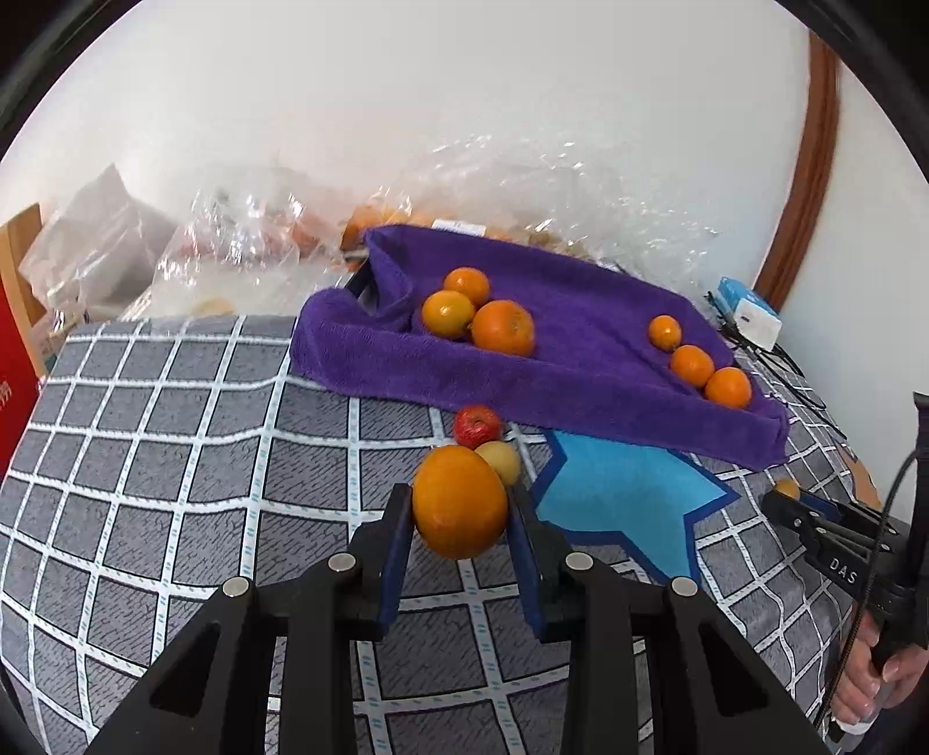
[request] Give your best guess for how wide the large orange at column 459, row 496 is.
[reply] about 0.029 metres
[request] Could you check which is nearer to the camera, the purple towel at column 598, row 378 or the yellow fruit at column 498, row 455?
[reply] the yellow fruit
